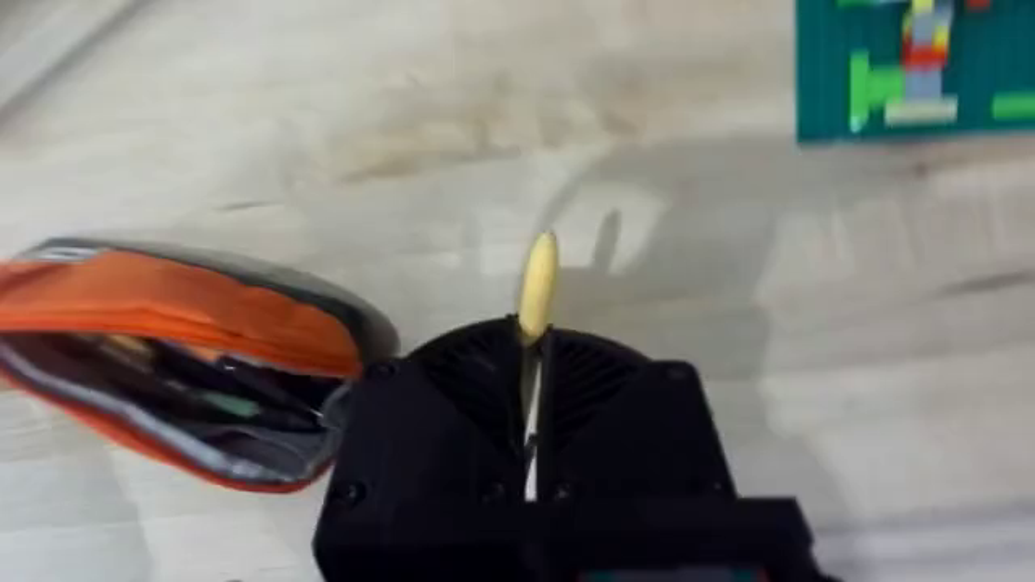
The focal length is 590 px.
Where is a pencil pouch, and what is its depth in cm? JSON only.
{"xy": [149, 324], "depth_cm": 27.5}
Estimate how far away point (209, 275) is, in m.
0.33
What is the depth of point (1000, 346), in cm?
30.0
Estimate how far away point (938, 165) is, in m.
0.30
